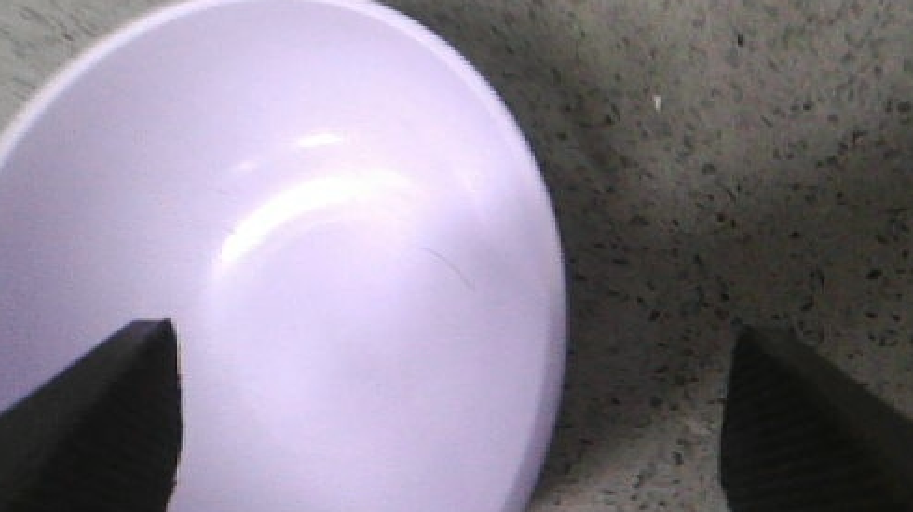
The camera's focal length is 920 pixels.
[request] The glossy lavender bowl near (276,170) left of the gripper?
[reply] Yes.
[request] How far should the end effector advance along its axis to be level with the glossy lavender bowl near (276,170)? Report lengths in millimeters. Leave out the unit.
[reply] 92
